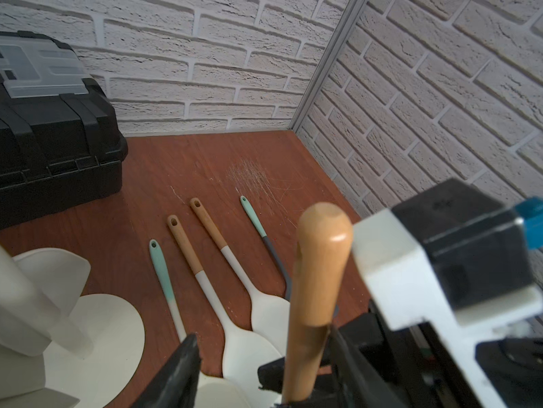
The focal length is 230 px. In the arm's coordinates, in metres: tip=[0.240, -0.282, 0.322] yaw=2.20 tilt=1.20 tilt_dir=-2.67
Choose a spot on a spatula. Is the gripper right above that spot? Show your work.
Spatula: pixel (250, 352)
Going straight down, the gripper lands at: (183, 395)
Gap right in the image ≈ 0.089 m
Gap up in the image ≈ 0.053 m
Image right, in the arm's axes = (cos(yaw), sin(yaw)) = (cos(2.20), sin(2.20)) = (-0.589, 0.808)
Image up, in the arm's axes = (-sin(yaw), cos(yaw)) = (-0.808, -0.589)
Move = gap right × image right + gap up × image up = 0.089 × (-0.589, 0.808) + 0.053 × (-0.808, -0.589) = (-0.095, 0.041) m
Goal = tip + move = (0.240, -0.282) + (-0.095, 0.041) = (0.145, -0.241) m
Distance to move = √((-0.095)² + 0.041²) = 0.103 m
Lined up (within 0.02 m)? 0.103 ≥ 0.02, so no
